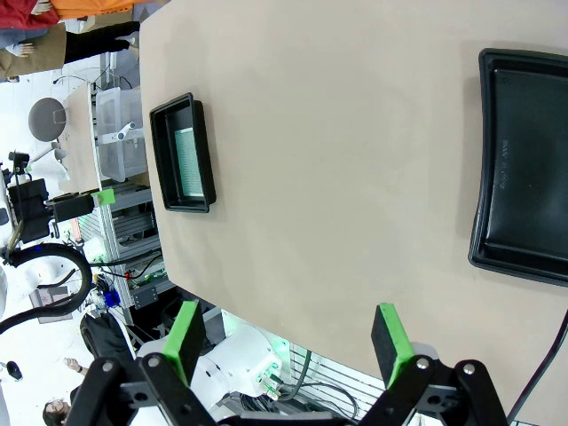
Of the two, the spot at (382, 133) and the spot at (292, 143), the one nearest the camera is the spot at (382, 133).
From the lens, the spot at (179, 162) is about 55 cm away.
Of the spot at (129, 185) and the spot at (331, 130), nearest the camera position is the spot at (331, 130).
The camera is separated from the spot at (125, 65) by 235 cm.
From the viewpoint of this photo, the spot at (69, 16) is 121 cm away.
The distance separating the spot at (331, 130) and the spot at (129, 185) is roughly 180 cm.
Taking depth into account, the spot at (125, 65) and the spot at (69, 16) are 119 cm apart.
